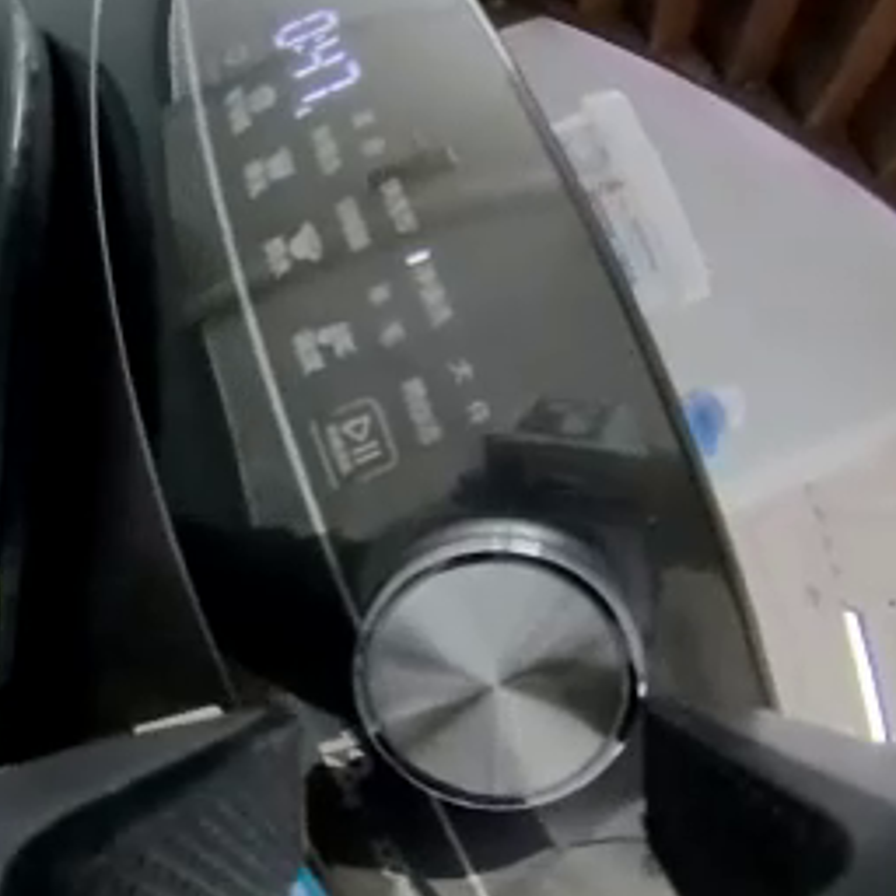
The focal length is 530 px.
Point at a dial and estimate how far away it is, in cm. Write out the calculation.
Pixel: (491, 680)
Opposite edges: (355, 668), (638, 668)
Span in the image = 638 − 355 = 283 px
Actual span ≈ 6.2 cm
Depth = focal length × actual span ÷ span in the image = 530 × 6.2 ÷ 283 = 11.6 cm
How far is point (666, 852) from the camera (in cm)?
7.5
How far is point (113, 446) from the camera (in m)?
0.13
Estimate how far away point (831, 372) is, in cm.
145.1
